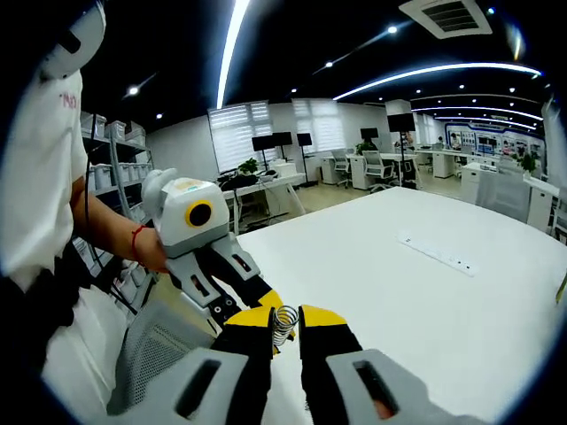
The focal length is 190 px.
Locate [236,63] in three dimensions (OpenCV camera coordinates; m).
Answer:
(-0.905, -2.822, 2.398)

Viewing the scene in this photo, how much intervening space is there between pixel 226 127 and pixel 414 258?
4794 millimetres

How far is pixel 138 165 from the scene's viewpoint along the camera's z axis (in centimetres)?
200.3

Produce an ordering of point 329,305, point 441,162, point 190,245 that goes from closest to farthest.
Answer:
point 190,245 < point 329,305 < point 441,162

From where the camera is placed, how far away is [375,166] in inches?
130.24

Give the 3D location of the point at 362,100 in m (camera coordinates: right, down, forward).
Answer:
(2.457, -3.873, 4.811)

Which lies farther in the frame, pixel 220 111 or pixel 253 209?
pixel 220 111

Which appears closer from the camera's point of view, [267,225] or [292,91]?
[267,225]

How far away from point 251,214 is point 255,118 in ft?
9.012

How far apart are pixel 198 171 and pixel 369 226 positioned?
175.01 inches

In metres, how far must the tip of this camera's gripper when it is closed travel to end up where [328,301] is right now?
0.289

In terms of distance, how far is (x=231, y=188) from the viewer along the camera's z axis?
2.257m

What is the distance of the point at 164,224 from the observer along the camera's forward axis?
0.443 ft

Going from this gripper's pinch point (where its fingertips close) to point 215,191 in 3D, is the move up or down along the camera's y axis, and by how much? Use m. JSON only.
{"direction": "up", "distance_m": 0.088}

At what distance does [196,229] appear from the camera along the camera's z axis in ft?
0.523

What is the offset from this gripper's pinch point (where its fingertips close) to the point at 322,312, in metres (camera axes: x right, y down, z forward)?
(0.016, -0.009, -0.030)

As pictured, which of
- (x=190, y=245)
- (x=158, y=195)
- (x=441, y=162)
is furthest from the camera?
(x=441, y=162)

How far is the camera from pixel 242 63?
2.439 meters

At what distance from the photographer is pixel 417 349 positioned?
0.198 meters

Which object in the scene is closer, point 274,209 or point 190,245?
point 190,245

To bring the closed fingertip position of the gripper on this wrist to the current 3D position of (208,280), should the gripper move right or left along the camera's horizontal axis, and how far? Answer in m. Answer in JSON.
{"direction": "left", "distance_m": 0.078}

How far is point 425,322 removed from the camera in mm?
240

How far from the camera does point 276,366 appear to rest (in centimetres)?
24.5

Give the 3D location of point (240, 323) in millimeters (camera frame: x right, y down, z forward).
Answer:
(-23, 51, 80)

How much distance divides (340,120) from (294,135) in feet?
5.336

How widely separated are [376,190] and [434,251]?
3.554m

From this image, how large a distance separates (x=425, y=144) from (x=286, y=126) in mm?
5090
